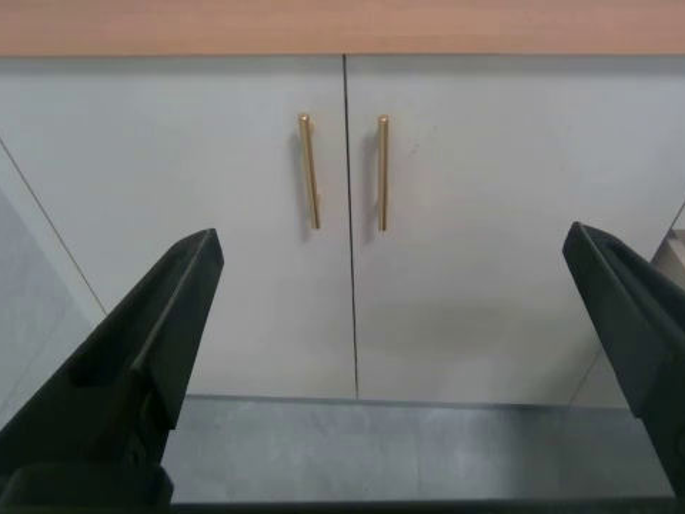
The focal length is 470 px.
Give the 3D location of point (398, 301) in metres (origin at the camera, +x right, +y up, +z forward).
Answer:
(0.082, -0.066, 0.679)

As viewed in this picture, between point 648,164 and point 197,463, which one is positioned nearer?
point 648,164

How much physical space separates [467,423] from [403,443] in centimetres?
13.5

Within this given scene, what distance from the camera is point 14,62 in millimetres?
451

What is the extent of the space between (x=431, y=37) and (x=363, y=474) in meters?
0.743

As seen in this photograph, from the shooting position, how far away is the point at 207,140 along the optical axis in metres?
0.501

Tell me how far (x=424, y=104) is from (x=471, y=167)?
9.6 cm

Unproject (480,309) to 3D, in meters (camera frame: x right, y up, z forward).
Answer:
(0.204, -0.077, 0.680)

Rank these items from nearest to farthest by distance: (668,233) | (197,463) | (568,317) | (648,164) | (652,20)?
1. (652,20)
2. (648,164)
3. (668,233)
4. (568,317)
5. (197,463)

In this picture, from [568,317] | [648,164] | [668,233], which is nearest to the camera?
[648,164]

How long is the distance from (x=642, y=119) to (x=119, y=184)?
0.573 metres

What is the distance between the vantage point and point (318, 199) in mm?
536

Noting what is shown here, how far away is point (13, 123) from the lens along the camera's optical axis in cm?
49.7

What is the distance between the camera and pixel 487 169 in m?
0.508

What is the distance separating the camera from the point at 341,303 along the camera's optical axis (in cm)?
68.7

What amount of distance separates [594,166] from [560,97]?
0.102m

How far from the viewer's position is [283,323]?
726 mm

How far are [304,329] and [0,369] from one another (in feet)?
1.281

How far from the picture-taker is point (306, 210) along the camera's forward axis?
1.853ft

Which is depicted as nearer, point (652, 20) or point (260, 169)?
point (652, 20)

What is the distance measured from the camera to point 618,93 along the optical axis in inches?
17.11

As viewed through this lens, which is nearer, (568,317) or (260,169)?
(260,169)

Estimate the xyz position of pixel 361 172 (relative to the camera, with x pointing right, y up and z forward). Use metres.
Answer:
(0.021, 0.095, 0.519)
